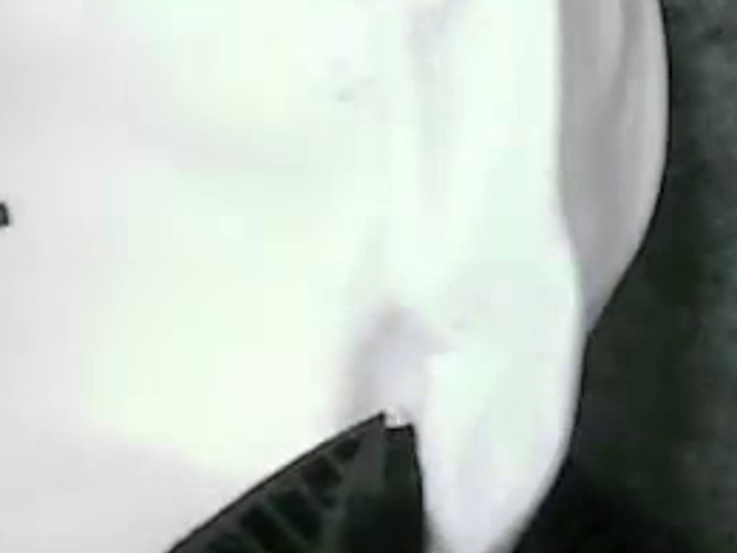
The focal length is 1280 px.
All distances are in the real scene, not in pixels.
the point at (701, 316) to the point at (43, 89) straight line - 3.1 inches
camera depth of the point at (92, 55) - 6.0 inches
depth of the point at (143, 267) - 5.9 inches
which nearer the point at (43, 89) vs the point at (701, 316) - the point at (701, 316)
the point at (574, 517) observed depth - 4.6 inches
the point at (222, 146) camera distance - 5.7 inches
